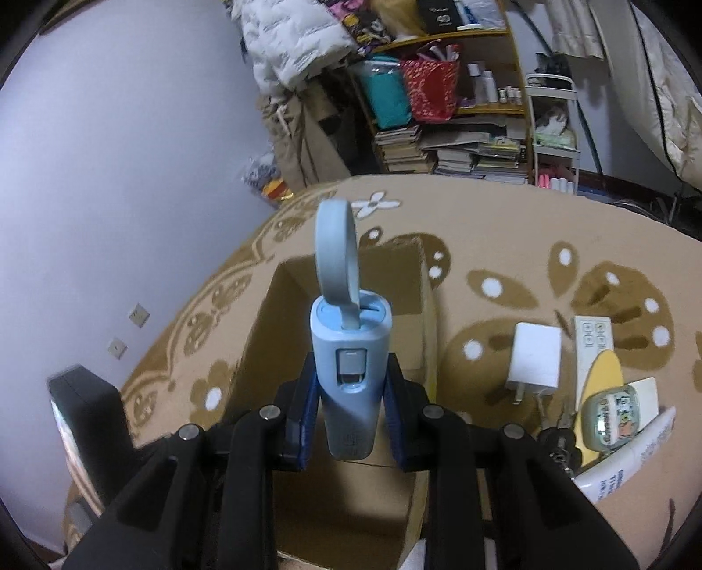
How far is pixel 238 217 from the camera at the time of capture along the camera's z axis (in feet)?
4.085

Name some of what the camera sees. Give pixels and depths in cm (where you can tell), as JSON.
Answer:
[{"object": "white tube", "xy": [632, 465]}, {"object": "light blue power bank", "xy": [349, 373], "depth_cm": 9.4}, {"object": "small patterned tin", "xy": [612, 421]}, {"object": "white charger plug", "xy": [533, 360], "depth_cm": 19.7}, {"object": "box", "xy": [263, 347], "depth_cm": 22.9}, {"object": "white remote", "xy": [592, 342]}]

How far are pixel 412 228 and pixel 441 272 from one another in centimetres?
10.5

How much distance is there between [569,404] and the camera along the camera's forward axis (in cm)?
17.2

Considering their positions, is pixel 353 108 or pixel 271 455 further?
pixel 353 108

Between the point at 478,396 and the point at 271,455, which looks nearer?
the point at 271,455

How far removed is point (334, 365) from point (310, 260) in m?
0.176

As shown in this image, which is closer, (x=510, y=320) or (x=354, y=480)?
(x=354, y=480)

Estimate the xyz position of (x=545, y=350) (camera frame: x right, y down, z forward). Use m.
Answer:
(0.180, 0.054, 0.197)

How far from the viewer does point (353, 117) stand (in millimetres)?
1089

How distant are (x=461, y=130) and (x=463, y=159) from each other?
12.9cm

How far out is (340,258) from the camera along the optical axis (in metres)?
0.064

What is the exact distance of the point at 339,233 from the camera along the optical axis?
6.2cm

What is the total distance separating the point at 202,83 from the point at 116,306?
43.87 inches

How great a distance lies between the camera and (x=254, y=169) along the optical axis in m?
1.168

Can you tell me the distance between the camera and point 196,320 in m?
0.466

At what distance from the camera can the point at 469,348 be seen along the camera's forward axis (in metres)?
0.251

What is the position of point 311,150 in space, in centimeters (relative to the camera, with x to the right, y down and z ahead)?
(-17.2, -64.6, 110.8)
